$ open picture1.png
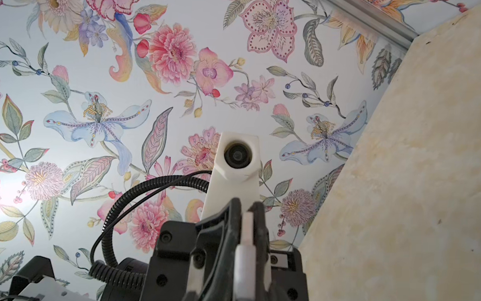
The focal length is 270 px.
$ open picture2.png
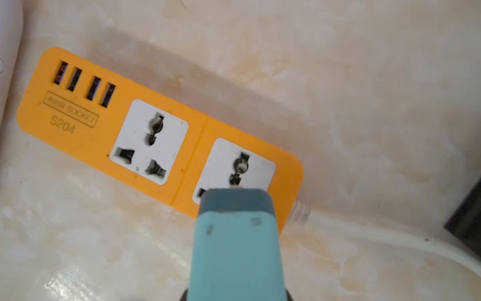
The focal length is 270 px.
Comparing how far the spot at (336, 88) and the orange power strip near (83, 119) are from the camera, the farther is the spot at (336, 88).
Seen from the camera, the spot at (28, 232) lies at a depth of 0.170 meters.
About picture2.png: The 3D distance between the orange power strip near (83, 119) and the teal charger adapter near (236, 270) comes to 0.118 meters.
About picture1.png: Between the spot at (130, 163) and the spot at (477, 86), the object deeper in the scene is the spot at (130, 163).
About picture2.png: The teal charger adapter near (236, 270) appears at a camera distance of 0.072 meters.
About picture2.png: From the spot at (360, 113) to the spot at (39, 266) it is 0.220 meters.
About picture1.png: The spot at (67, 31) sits 0.652 meters from the camera.
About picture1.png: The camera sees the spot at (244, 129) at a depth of 0.676 meters.
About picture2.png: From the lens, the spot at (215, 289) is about 0.068 meters away.
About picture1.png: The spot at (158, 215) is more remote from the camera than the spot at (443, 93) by 0.277 meters.
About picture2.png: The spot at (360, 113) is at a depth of 0.163 meters.
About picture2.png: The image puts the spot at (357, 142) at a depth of 0.162 meters.
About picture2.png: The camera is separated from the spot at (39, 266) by 0.168 meters.
